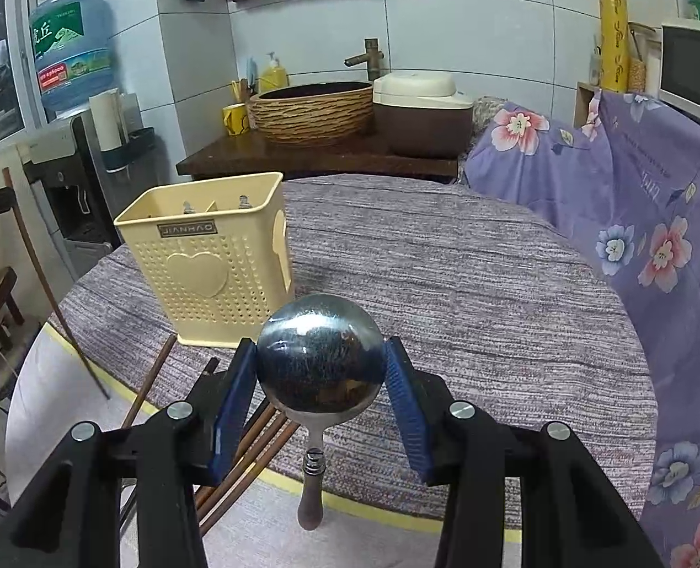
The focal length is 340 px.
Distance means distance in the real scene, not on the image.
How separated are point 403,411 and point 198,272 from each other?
0.739 ft

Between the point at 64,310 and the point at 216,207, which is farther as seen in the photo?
the point at 64,310

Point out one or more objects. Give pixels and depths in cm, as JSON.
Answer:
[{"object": "spoon", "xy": [320, 362], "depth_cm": 11.1}, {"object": "caddy", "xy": [209, 256], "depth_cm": 25.1}]

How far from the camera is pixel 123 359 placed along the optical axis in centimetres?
31.2

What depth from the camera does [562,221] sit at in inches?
25.11

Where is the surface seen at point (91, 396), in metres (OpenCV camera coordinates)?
(-0.268, 0.127, 0.268)

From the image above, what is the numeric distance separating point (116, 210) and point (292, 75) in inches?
31.02

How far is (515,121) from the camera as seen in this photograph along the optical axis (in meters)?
0.643

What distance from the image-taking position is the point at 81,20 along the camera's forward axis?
0.498 metres

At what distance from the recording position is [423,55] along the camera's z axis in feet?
3.087

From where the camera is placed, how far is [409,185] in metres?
0.595

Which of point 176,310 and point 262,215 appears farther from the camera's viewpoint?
point 176,310

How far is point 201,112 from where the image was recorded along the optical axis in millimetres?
942

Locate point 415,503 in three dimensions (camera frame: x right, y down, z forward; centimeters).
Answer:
(4.9, 15.7, 20.3)

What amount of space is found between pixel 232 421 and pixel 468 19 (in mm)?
1242

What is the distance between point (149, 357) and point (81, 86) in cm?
90.9

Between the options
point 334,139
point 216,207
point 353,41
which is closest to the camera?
point 216,207

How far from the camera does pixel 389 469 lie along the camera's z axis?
226 mm
